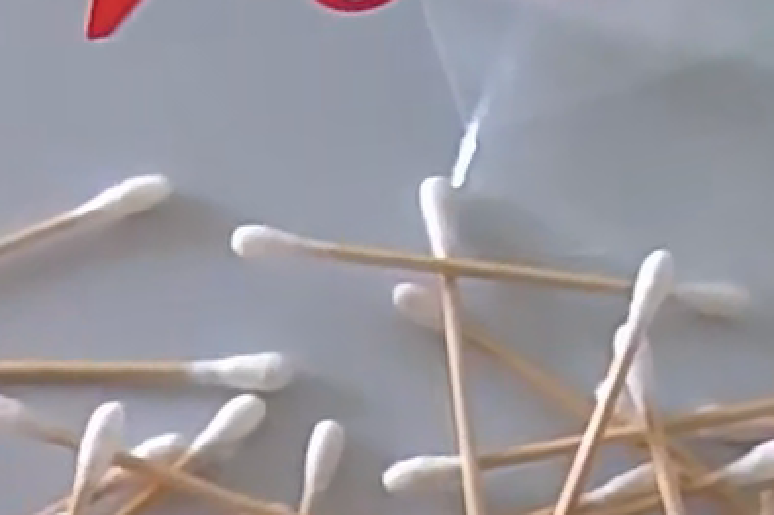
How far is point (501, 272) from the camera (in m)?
0.198
